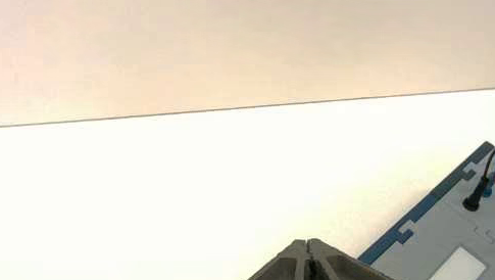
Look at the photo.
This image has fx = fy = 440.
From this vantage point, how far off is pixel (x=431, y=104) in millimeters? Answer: 507 mm
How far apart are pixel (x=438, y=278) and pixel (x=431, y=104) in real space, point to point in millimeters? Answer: 255 mm
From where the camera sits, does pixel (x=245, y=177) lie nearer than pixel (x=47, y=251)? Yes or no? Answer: no
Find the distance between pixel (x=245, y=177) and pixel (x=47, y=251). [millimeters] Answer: 182 mm
